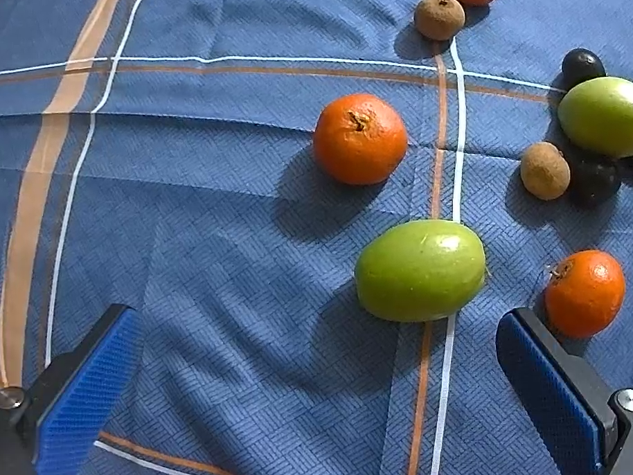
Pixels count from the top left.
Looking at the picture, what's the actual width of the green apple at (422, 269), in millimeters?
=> 49 millimeters
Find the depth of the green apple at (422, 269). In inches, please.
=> 5.7 inches
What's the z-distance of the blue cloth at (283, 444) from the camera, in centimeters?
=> 15.5 centimeters
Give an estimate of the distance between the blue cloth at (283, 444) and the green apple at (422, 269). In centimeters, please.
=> 9.5 centimeters
